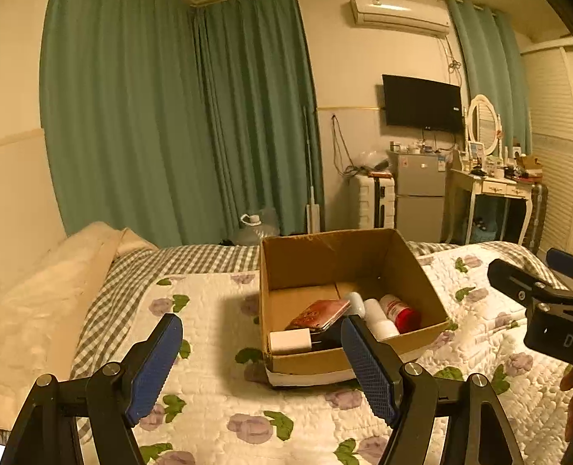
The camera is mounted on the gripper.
1. Tell which is farther away: the white bottle near <379, 319> or the checked sheet near <125, 265>. Reply in plain English.
The checked sheet is the more distant one.
2. Tell me the distance from the viewpoint to the white block near <290, 340>. Round it. Reply in plain English.
I'd estimate 11 inches.
3. What is the distance between the camera and the point near <401, 311>? Round it. Reply in plain English.
Close to 12 inches.
4. Estimate depth: the point at <205, 87>. Round it. Reply in plain English.
Somewhere near 73 inches.
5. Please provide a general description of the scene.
The photo shows a bedroom in which an open cardboard box holding several items rests on a bed with a floral cover. Black gripper fingers appear in the foreground. Green curtains, a wall-mounted screen, a small refrigerator and a white dressing table are visible in the background.
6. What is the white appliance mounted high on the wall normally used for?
Cooling the room's air
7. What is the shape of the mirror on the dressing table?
The mirror is oval.
